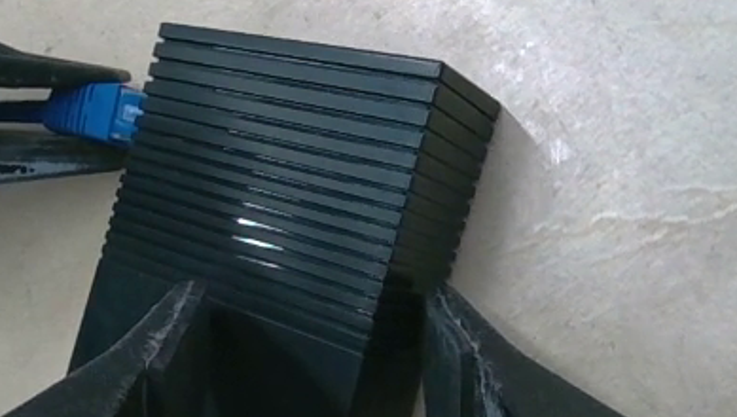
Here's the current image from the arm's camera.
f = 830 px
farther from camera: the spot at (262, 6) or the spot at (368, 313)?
It's the spot at (262, 6).

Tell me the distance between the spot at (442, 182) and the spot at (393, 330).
About 27 millimeters.

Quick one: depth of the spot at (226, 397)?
About 146 millimeters from the camera.

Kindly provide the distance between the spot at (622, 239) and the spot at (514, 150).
My estimate is 26 millimeters.

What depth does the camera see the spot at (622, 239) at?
Somewhere near 145 millimeters.

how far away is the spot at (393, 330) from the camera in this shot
It's 142 millimeters away.

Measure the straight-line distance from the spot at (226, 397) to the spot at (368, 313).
Roughly 32 millimeters.

